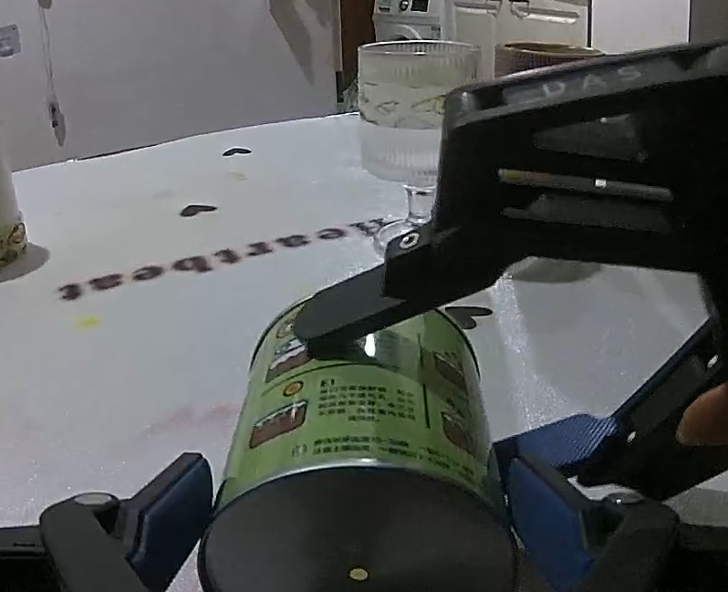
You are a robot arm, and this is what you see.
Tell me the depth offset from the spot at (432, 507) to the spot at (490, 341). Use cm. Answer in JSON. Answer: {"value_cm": 19.3}
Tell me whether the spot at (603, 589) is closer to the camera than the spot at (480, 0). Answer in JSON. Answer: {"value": true}
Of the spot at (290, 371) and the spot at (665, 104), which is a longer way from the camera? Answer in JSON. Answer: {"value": "spot at (290, 371)"}
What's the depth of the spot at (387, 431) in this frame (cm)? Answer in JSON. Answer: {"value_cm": 12.7}
